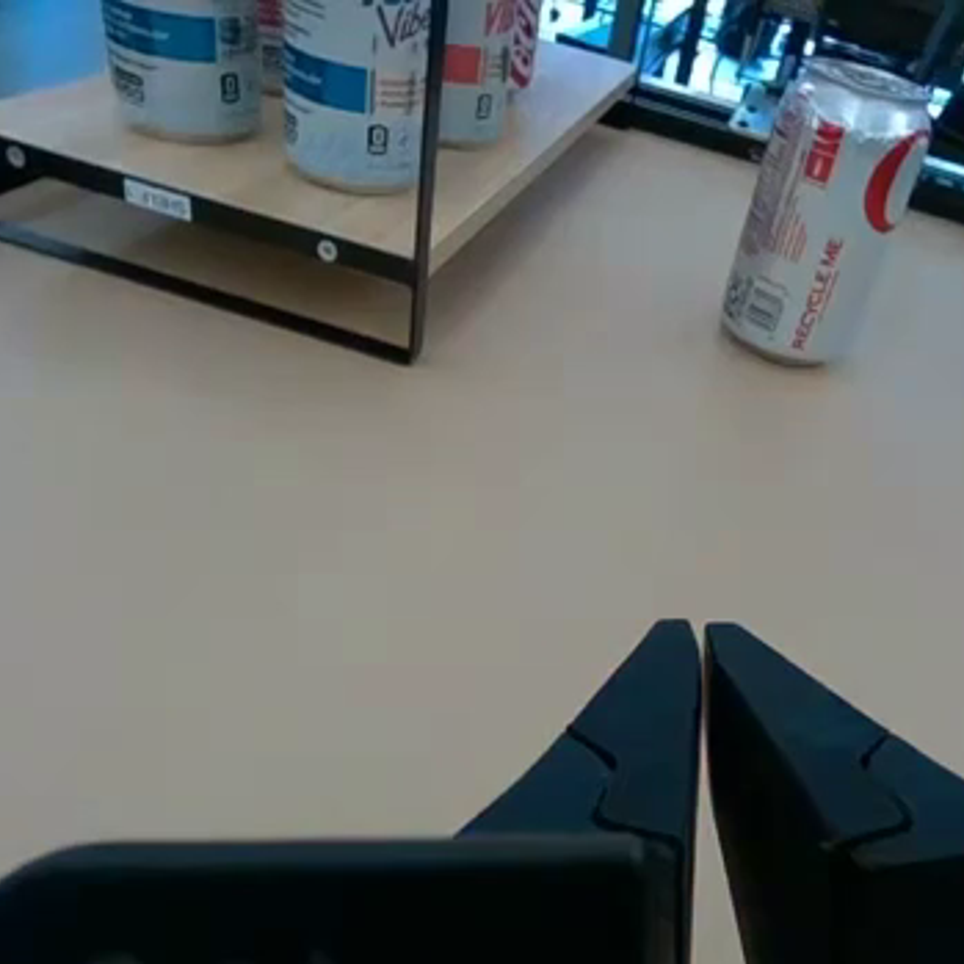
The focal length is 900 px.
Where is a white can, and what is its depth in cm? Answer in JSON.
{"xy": [180, 42], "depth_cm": 35.2}
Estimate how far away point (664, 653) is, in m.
0.096
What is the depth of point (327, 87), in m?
0.345
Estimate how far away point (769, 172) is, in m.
0.407
